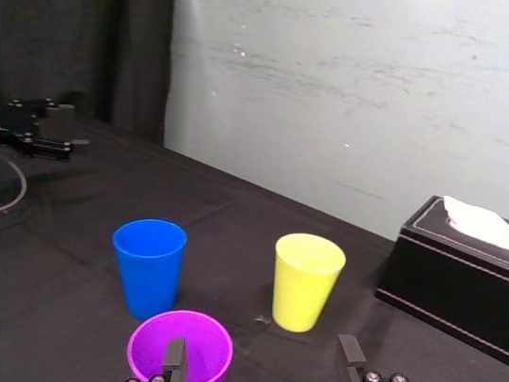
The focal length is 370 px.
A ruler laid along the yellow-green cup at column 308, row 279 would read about 9.5 cm.
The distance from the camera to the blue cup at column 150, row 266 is 31.3 cm.
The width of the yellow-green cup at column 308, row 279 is 5.5 cm.
